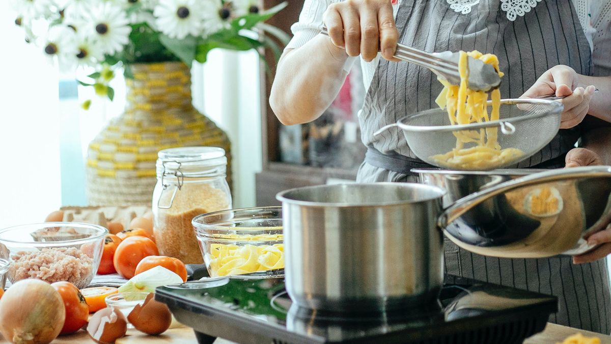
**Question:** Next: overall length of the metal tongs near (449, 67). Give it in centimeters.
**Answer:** 22.5 cm

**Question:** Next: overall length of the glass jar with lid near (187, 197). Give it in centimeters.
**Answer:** 17.4 cm

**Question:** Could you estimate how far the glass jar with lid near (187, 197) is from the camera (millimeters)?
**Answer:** 1704 mm

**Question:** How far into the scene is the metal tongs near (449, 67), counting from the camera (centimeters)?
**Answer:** 133.4 cm

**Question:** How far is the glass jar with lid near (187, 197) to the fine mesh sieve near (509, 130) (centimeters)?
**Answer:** 59.7 cm

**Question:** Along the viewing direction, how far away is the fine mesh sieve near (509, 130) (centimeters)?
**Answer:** 129.2 cm

